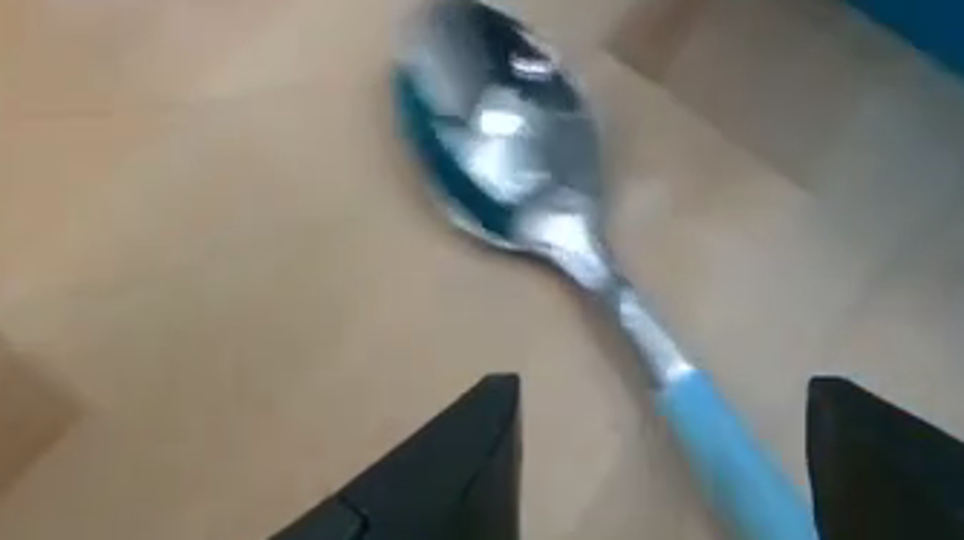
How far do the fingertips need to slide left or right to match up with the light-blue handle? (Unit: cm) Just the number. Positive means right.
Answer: 1.5
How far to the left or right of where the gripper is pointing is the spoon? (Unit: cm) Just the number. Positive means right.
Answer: -2.4
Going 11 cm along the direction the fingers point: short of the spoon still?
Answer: No.
